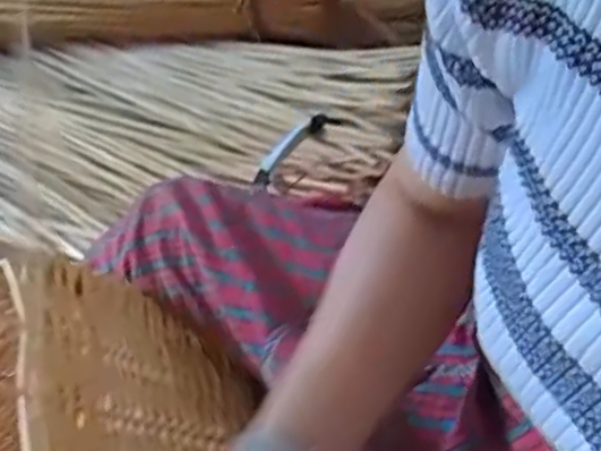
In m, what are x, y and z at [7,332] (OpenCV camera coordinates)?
(-0.254, 0.093, 0.683)

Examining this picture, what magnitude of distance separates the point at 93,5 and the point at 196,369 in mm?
715

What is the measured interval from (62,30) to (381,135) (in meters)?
0.587

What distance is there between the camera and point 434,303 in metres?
0.481

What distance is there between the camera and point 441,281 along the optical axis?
48.2cm

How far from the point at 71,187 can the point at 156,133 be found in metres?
0.150

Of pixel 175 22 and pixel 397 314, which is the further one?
pixel 175 22

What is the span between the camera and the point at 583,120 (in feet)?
0.897

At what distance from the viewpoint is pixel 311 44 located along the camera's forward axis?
3.946 ft

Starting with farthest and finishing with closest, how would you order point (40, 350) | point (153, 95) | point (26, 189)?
point (153, 95)
point (26, 189)
point (40, 350)

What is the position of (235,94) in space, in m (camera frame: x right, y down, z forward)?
(-0.093, -0.189, 1.150)

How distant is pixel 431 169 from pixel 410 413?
199mm

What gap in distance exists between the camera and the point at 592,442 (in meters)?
0.295

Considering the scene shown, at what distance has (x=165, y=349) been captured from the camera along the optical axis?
685 millimetres

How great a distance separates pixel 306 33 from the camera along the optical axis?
119.5cm

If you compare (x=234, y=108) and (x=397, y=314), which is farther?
(x=234, y=108)

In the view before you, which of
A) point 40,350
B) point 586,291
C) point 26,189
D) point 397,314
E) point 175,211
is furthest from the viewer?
point 26,189

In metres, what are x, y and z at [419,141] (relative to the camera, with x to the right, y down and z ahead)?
(0.063, -0.045, 0.423)

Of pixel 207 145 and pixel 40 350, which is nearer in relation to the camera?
pixel 40 350

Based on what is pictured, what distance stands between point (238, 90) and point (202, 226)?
52.1cm

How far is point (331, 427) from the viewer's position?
0.461 m

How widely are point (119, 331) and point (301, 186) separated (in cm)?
40.6

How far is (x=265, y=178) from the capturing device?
102.7 cm
